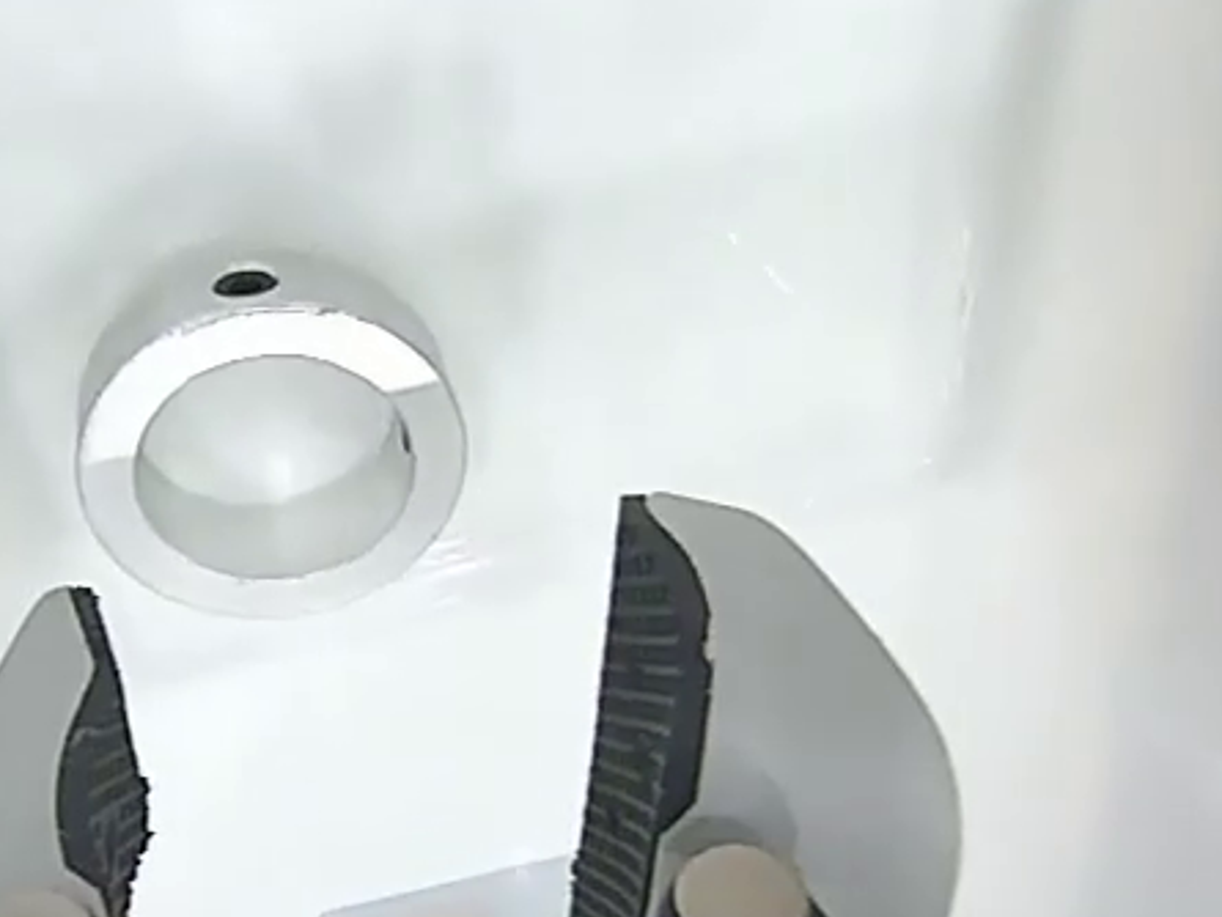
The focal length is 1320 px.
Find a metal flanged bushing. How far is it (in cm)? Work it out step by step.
Position in the image: (264, 421)
Endpoints: (78, 432), (462, 432)
Size in the image = 462 - 78 = 384 px
Real size ≈ 4.9 cm
Distance = focal length × real size / size in the image = 1320 × 4.9 / 384 = 16.8 cm
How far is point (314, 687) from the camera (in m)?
0.215
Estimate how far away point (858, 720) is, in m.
0.093
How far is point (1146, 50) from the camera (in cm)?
16.7
